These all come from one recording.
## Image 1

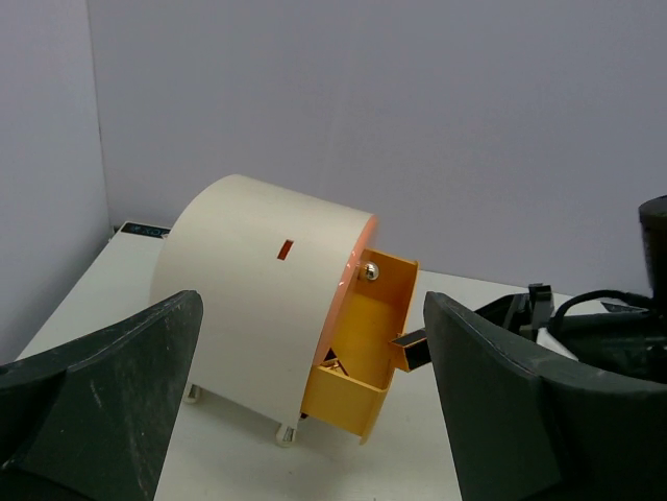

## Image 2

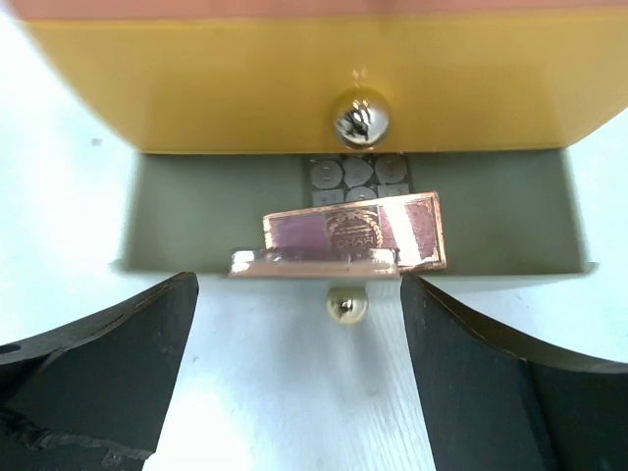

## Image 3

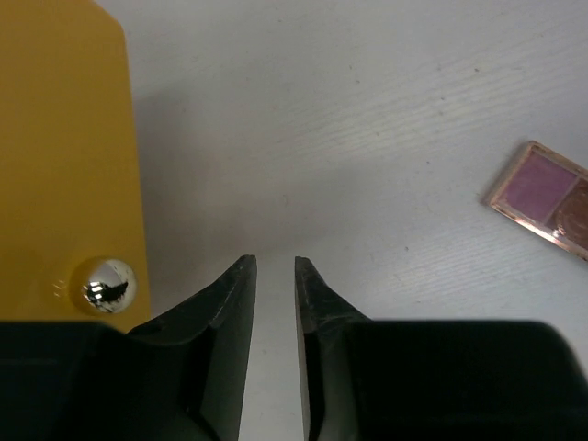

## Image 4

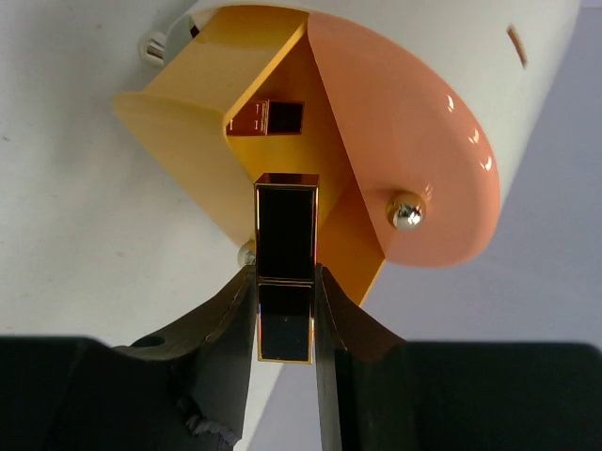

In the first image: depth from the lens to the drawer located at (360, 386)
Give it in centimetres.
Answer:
34.6cm
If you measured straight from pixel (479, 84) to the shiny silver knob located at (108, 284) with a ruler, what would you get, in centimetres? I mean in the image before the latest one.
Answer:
23.3cm
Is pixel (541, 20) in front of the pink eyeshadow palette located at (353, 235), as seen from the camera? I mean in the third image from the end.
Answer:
yes
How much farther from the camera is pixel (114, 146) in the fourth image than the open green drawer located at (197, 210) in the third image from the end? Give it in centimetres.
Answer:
6.3cm
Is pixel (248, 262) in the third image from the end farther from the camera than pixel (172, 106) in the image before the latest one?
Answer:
no
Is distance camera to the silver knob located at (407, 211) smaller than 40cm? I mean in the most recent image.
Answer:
yes
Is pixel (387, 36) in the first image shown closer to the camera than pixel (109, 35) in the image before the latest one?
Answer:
no
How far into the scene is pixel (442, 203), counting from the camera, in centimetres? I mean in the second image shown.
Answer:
21.9cm
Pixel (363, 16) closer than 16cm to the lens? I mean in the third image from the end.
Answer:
yes
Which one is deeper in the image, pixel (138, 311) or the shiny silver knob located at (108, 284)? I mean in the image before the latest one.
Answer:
pixel (138, 311)
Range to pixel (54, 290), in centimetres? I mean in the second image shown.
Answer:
26.8cm
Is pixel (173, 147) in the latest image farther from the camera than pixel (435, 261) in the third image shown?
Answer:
no
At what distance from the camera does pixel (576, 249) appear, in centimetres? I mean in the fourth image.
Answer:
44.4cm
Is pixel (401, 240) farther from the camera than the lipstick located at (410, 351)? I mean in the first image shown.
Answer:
yes
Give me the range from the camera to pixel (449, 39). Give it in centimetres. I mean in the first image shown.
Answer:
59.3cm
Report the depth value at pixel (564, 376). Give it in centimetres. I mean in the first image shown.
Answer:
7.2cm
